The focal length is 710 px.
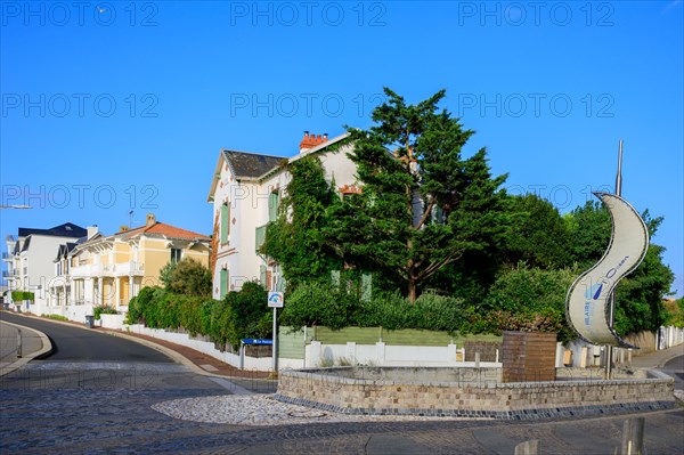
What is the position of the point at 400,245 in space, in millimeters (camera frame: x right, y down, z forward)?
(2224, 691, 27031)

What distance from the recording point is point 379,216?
2786cm

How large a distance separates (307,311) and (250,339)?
2.33 meters

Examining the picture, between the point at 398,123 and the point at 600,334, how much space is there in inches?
564

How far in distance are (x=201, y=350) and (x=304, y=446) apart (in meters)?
23.9

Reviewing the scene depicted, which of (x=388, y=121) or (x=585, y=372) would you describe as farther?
(x=388, y=121)

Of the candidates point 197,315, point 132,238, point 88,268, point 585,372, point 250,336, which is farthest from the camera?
point 88,268

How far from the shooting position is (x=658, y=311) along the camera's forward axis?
45.9 m

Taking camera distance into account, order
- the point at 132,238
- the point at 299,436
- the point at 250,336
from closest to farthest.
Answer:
1. the point at 299,436
2. the point at 250,336
3. the point at 132,238

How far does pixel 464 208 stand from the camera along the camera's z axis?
27.8 meters

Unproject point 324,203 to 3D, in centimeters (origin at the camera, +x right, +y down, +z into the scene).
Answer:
(-72, -97, 2898)

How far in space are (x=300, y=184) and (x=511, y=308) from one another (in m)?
10.0

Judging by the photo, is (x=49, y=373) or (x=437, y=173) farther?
(x=437, y=173)

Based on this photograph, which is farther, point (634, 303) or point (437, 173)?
point (634, 303)

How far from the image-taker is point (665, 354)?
45.9 m

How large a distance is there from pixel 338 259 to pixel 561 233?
42.3 ft

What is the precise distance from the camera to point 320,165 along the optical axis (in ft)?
96.4

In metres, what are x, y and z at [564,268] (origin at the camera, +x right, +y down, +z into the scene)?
(10.87, 2.00, 34.81)

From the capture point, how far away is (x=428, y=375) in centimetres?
1736

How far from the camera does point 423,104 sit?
28.5m

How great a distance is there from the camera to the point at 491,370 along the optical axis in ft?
60.4

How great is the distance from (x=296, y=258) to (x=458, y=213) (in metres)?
6.55

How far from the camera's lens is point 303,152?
102 ft
